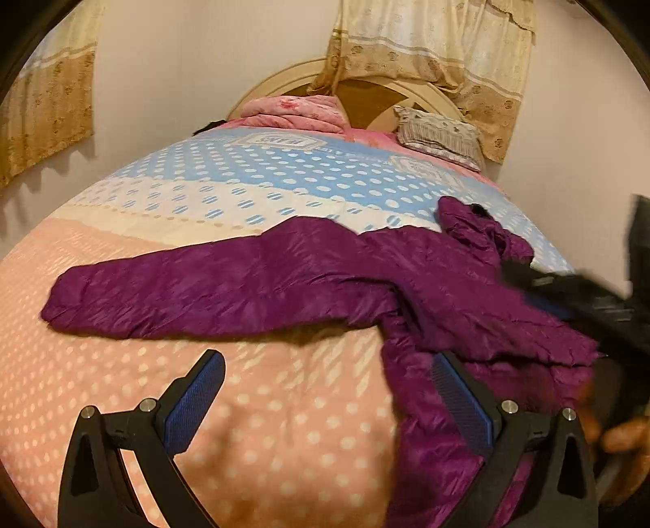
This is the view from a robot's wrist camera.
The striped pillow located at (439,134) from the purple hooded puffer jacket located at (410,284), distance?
131.4 centimetres
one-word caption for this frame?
Jacket
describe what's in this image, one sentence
A purple quilted jacket is spread out on a bed with a peach and blue patterned cover, with black gripper jaws in the foreground.
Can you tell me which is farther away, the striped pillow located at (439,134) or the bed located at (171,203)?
the striped pillow
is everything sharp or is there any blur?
Mostly sharp, some blur at the right edge
